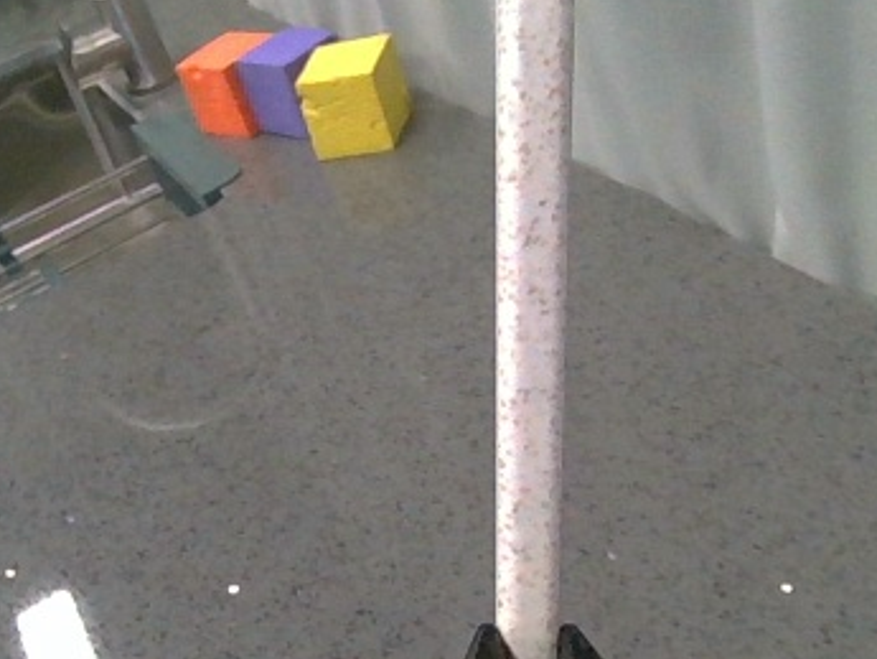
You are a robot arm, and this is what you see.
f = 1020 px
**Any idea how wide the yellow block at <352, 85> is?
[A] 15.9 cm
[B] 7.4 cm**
B

